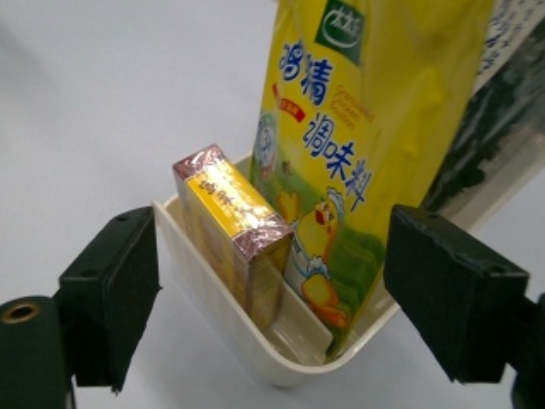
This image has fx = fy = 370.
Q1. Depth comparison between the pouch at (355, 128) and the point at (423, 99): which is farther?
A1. the pouch at (355, 128)

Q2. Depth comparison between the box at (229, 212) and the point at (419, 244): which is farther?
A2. the box at (229, 212)

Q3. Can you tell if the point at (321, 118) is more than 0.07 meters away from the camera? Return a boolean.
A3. true

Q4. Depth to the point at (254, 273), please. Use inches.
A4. 6.1 inches

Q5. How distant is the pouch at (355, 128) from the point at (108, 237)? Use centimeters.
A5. 11.3 centimeters

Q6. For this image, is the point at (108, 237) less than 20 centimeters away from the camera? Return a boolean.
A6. true

